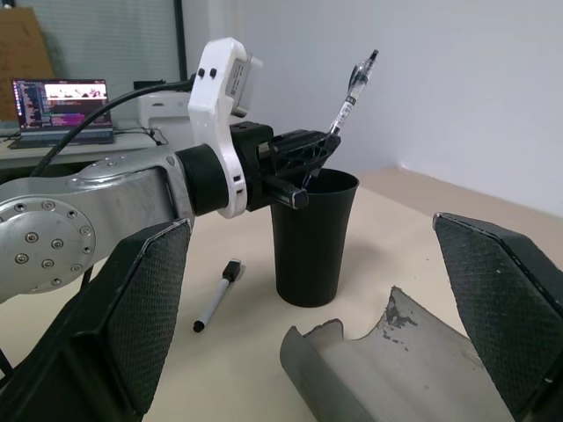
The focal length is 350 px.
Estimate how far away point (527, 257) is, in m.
0.068
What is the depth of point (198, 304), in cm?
32.1
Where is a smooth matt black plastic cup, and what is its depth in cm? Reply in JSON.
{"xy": [310, 235], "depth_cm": 28.9}
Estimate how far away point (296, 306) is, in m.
0.322
